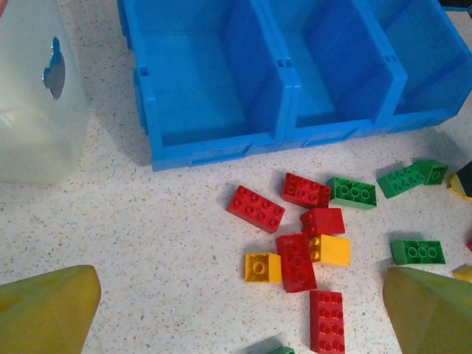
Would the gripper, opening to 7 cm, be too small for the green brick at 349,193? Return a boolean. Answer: false
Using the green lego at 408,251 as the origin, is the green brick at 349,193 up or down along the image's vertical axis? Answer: up
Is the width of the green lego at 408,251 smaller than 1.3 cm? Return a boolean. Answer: false
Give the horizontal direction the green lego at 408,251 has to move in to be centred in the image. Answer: left
